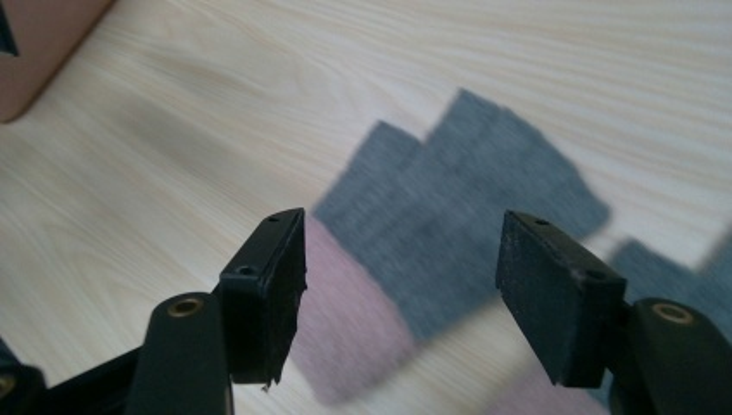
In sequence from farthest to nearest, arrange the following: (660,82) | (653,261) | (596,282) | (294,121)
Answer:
1. (294,121)
2. (660,82)
3. (653,261)
4. (596,282)

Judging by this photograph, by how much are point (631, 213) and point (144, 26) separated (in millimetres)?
361

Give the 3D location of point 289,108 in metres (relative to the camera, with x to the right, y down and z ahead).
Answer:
(-0.047, -0.063, 0.235)

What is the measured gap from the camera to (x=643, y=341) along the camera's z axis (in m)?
0.056

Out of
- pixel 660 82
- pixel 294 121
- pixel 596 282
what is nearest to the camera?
pixel 596 282

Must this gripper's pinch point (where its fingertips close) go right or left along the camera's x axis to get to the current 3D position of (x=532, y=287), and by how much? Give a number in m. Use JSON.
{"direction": "right", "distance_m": 0.026}

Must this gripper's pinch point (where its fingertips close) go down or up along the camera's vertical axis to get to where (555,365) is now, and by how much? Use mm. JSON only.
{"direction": "down", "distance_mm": 22}

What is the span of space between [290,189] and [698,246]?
0.633ft

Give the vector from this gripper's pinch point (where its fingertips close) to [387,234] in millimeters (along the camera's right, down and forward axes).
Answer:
(2, 4, 67)

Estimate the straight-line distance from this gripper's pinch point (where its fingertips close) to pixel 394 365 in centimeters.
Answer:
7.7

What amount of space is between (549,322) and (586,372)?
0.010m

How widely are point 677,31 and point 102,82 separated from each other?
379mm

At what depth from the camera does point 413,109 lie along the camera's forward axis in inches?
8.23

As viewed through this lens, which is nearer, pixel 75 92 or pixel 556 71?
pixel 556 71

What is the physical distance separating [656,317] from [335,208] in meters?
0.144

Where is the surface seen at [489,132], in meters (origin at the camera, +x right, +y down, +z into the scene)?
(0.061, -0.037, 0.182)

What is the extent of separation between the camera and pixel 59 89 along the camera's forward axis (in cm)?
31.1

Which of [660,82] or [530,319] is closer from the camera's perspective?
[530,319]

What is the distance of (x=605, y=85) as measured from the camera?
0.597 feet

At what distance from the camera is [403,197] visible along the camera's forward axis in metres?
0.184

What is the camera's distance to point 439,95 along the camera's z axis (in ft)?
0.679

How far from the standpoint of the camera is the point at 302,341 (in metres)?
0.169

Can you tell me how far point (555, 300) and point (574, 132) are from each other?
13.9 centimetres

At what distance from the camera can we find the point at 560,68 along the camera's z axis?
19.1cm

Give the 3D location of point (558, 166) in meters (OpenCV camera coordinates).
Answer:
(0.087, -0.019, 0.167)

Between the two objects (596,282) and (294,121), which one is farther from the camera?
(294,121)

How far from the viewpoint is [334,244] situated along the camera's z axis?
0.181m
